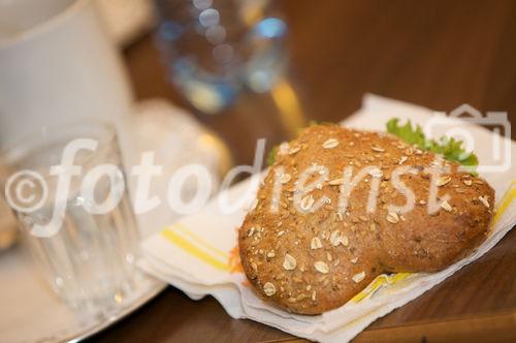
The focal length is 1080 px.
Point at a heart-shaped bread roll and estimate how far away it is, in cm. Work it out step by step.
Location: (356, 216)
Opposite edges: (238, 243), (490, 187)
Span in the image = √((490 − 238)² + (243 − 187)²) = 258 px
Physical span ≈ 11.5 cm
Distance from the camera = focal length × physical span ÷ span in the image = 1080 × 11.5 ÷ 258 = 48.1 cm
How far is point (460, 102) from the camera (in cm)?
61.6
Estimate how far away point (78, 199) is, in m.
0.546
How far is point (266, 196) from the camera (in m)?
0.504
